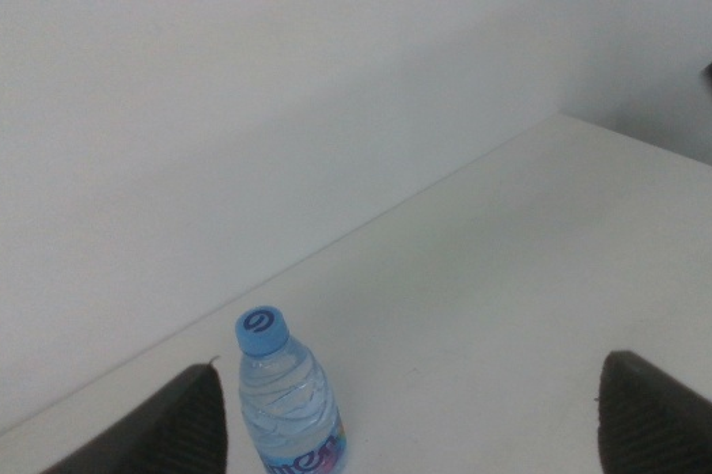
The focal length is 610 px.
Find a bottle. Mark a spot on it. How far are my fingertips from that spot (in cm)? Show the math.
Where the fingertips would meet: pixel (418, 395), depth ~ 11.9 cm
Bottle: pixel (286, 391), depth ~ 40.4 cm
Forward = object depth - fingertip depth = 40.4 - 11.9 = 28.5 cm
Right of the fingertips ~ -7.8 cm
Down from the fingertips ~ 6.6 cm
Total distance = sqrt(forward**2 + right**2 + down**2) = sqrt(28.5**2 + (-7.8)**2 + 6.6**2) = 30.3 cm
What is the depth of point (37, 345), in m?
0.552
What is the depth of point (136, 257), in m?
0.572
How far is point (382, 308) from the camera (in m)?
0.624
